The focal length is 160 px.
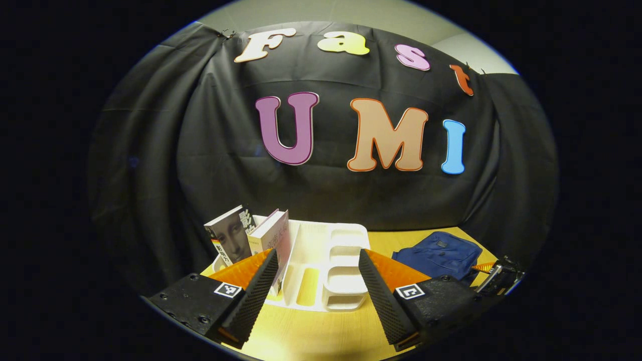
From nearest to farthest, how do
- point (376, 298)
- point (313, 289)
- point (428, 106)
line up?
point (376, 298), point (313, 289), point (428, 106)

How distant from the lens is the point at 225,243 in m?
0.29

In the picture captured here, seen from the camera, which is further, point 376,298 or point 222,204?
point 222,204

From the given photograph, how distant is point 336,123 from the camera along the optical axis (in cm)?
52.3

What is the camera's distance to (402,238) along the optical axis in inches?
23.98

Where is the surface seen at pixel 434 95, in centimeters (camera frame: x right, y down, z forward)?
(48.0, -42.4, 45.6)

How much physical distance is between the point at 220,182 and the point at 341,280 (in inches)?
24.05

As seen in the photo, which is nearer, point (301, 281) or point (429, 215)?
point (301, 281)

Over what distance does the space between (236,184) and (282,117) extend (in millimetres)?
371

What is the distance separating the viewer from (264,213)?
708 mm

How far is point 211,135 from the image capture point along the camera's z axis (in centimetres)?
51.5

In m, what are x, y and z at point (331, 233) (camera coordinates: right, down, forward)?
(0.023, 0.143, 0.384)

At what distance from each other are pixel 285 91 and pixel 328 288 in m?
0.66

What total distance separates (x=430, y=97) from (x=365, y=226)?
0.71 metres

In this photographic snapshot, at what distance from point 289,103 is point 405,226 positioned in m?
0.77

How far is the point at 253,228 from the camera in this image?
1.365 ft

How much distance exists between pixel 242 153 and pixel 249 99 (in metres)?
0.25

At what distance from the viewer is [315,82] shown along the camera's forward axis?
1.557ft

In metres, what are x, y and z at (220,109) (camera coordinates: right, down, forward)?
(-0.413, -0.342, 0.496)

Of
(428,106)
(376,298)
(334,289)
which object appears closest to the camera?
(376,298)

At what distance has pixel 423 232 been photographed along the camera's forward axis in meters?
0.64

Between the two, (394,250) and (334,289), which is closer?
(334,289)

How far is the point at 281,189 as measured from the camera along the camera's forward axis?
2.150 ft
